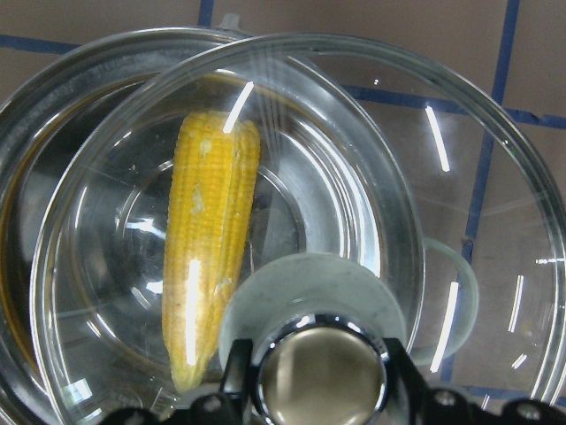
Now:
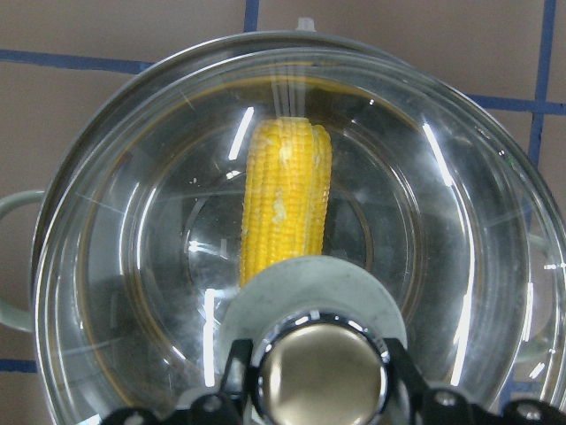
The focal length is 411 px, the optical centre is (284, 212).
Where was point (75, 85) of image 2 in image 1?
[32, 69]
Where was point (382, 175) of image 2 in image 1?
[311, 173]
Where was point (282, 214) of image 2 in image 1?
[200, 206]
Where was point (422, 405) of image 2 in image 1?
on the gripper
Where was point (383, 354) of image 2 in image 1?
moved
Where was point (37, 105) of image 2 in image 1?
out of view
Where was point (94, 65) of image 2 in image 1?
[50, 50]
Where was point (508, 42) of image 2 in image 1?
[466, 44]
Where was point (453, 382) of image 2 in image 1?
hidden
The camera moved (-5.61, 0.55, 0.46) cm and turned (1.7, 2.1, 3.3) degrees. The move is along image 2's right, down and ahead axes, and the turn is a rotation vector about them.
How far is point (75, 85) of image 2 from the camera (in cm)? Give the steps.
Match in image 1: (32, 69)
Lens distortion: small
With the camera's turn undone = (32, 69) rotated by (-1.7, -2.1, -3.3) degrees = (6, 95)
Disparity in x = 6 − 75 = -69 px
Pixels from centre = 6 − 284 = -278 px
Depth = (focal length × move right − pixels from centre × move ahead) ÷ disparity = (411 × (-5.61) − (-278) × 0.46) ÷ (-69) = (-2305.71 − (-127.88)) ÷ (-69) = -2177.83 ÷ (-69) = 31.6 cm
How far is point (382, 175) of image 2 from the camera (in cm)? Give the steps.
Match in image 1: (311, 173)
Lens distortion: small
With the camera's turn undone = (311, 173) rotated by (-1.7, -2.1, -3.3) degrees = (294, 184)
Disparity in x = 294 − 382 = -88 px
Pixels from centre = 294 − 284 = 10 px
Depth = (focal length × move right − pixels from centre × move ahead) ÷ disparity = (411 × (-5.61) − 10 × 0.46) ÷ (-88) = (-2305.71 − 4.6) ÷ (-88) = -2310.31 ÷ (-88) = 26.3 cm
